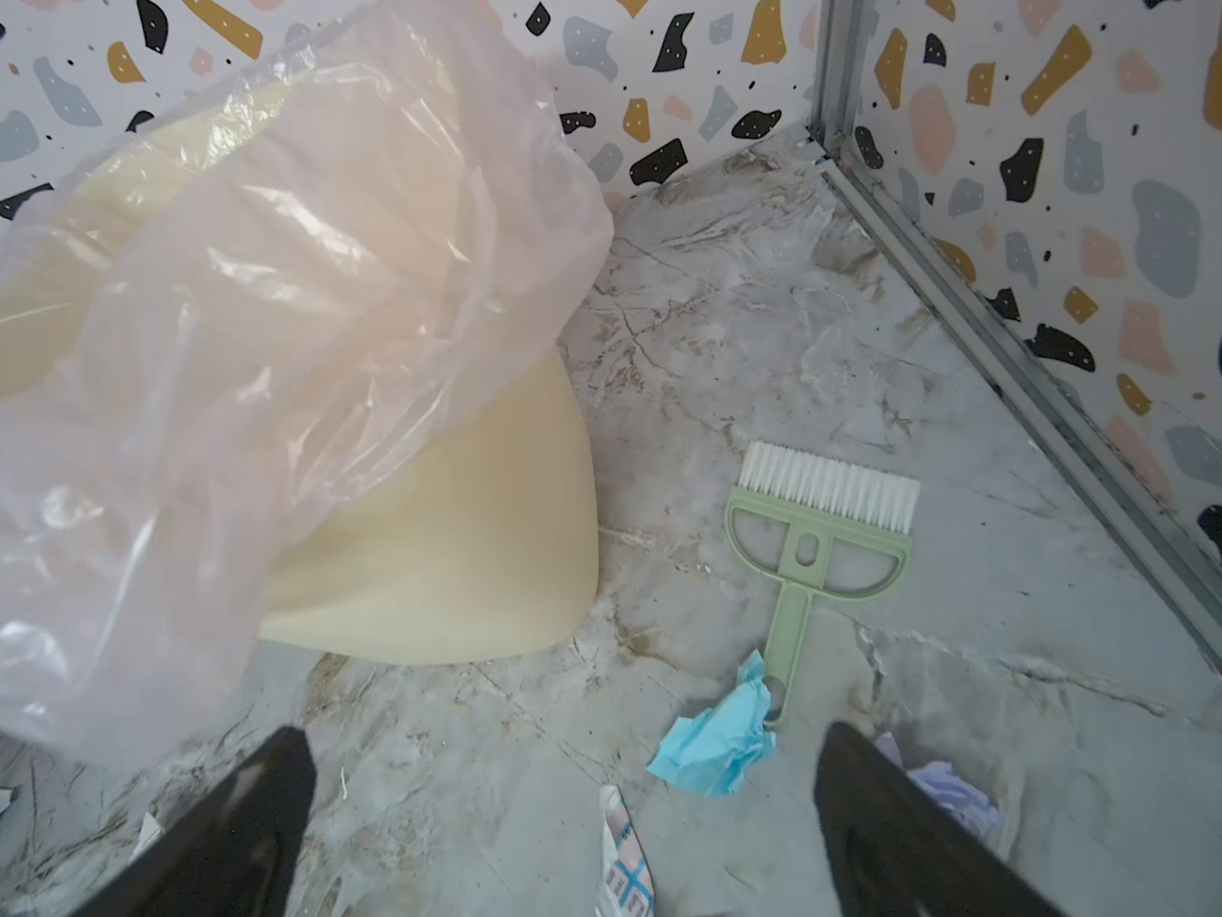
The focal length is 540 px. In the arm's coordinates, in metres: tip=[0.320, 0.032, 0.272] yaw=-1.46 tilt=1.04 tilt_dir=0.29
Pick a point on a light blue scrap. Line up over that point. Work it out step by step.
Light blue scrap: pixel (713, 745)
Going straight down, the gripper lands at: (693, 781)
Error right in the image ~ 0.013 m
Error up in the image ~ 0.016 m
Image right, in the arm's axes = (cos(yaw), sin(yaw)) = (cos(-1.46), sin(-1.46)) = (0.111, -0.994)
Image up, in the arm's axes = (-sin(yaw), cos(yaw)) = (0.994, 0.111)
Move = error right * image right + error up * image up = 0.013 * (0.111, -0.994) + 0.016 * (0.994, 0.111) = (0.017, -0.011) m
New position = tip + move = (0.320, 0.032) + (0.017, -0.011) = (0.337, 0.021) m
Length of the move = sqrt(0.017**2 + (-0.011)**2) = 0.02025 m
Lined up to begin with (within 0.02 m)? 0.02025 >= 0.02, so no
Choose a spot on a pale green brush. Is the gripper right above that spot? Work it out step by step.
Pale green brush: pixel (836, 500)
Going straight down, the gripper lands at: (693, 781)
Error right in the image ~ 0.110 m
Error up in the image ~ 0.146 m
Image right, in the arm's axes = (cos(yaw), sin(yaw)) = (cos(-1.46), sin(-1.46)) = (0.111, -0.994)
Image up, in the arm's axes = (-sin(yaw), cos(yaw)) = (0.994, 0.111)
Move = error right * image right + error up * image up = 0.110 * (0.111, -0.994) + 0.146 * (0.994, 0.111) = (0.157, -0.093) m
New position = tip + move = (0.320, 0.032) + (0.157, -0.093) = (0.477, -0.061) m
Length of the move = sqrt(0.157**2 + (-0.093)**2) = 0.182 m
Lined up (within 0.02 m)? 0.182 >= 0.02, so no
